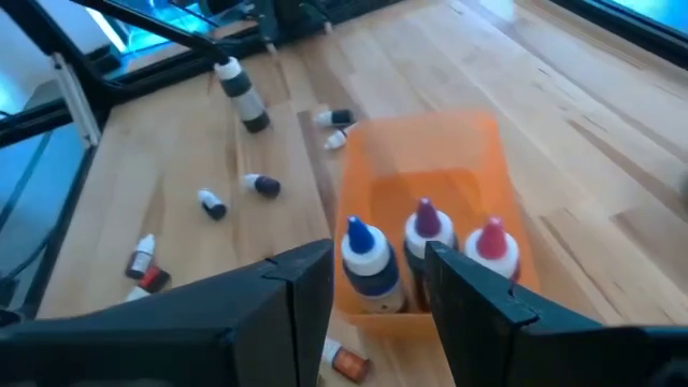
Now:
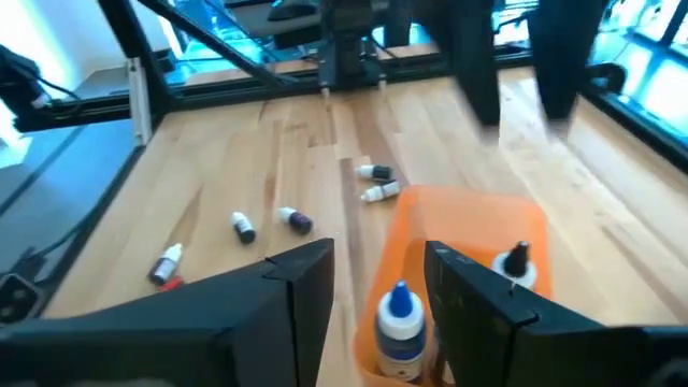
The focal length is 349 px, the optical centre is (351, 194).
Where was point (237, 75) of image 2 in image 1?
[175, 51]
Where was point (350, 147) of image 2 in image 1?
[306, 99]
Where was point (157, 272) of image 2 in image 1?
[134, 266]
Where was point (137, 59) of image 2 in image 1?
[58, 56]
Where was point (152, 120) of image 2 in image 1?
[96, 118]
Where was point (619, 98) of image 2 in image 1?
out of view
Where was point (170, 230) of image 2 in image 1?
[139, 223]
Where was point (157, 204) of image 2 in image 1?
[121, 201]
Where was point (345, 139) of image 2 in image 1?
[299, 91]
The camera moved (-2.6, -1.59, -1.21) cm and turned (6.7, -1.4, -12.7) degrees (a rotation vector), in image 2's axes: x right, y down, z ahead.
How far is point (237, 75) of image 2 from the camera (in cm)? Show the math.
Match in image 1: (175, 51)
Lens distortion: small
Corrected for the turn = (175, 51) rotated by (-6.7, 1.4, 12.7) degrees = (222, 66)
Parallax in x = 222 − 237 = -15 px
Pixels from centre = 222 − 351 = -129 px
Depth = (focal length × move right − pixels from centre × move ahead) ÷ parallax = (349 × (-2.6) − (-129) × (-1.21)) ÷ (-15) = (-907.4 − 156.09) ÷ (-15) = -1063.49 ÷ (-15) = 70.9 cm
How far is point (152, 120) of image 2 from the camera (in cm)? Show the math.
Match in image 1: (96, 118)
Lens distortion: small
Corrected for the turn = (96, 118) rotated by (-6.7, 1.4, 12.7) degrees = (133, 110)
Parallax in x = 133 − 152 = -19 px
Pixels from centre = 133 − 351 = -218 px
Depth = (focal length × move right − pixels from centre × move ahead) ÷ parallax = (349 × (-2.6) − (-218) × (-1.21)) ÷ (-19) = (-907.4 − 263.78) ÷ (-19) = -1171.18 ÷ (-19) = 61.6 cm
